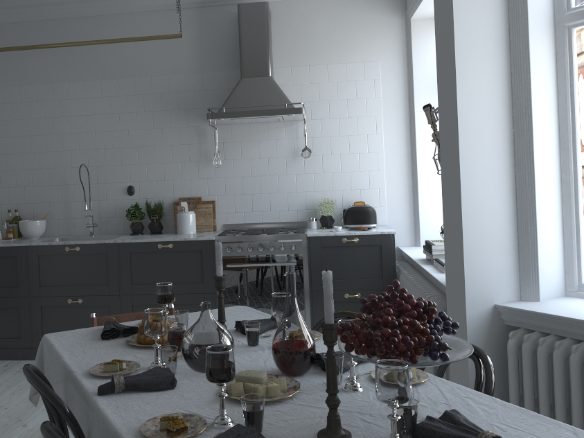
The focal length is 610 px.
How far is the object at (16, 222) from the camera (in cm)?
603.0
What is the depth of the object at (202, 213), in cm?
583.8
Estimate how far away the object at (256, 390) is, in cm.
190.5
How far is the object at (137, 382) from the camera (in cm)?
202.3
